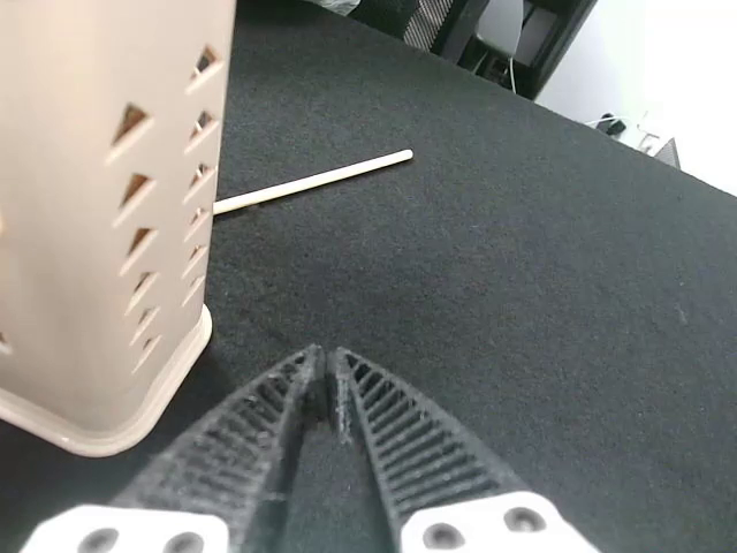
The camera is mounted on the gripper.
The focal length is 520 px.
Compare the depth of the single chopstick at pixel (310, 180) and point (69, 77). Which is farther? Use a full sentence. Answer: In this photo, of the single chopstick at pixel (310, 180) and point (69, 77), the more distant one is the single chopstick at pixel (310, 180).
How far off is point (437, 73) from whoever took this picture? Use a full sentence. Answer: The estimated depth of point (437, 73) from the camera is 391mm.
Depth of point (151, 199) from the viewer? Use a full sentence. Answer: The estimated depth of point (151, 199) from the camera is 112mm.
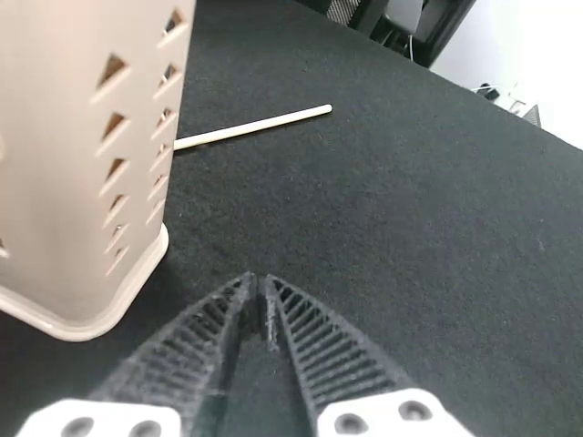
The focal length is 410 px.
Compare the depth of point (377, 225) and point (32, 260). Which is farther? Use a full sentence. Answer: In this photo, of point (377, 225) and point (32, 260), the more distant one is point (377, 225).
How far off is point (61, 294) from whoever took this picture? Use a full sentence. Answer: The estimated depth of point (61, 294) from the camera is 144mm.
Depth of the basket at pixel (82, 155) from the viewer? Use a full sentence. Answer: The estimated depth of the basket at pixel (82, 155) from the camera is 95mm.
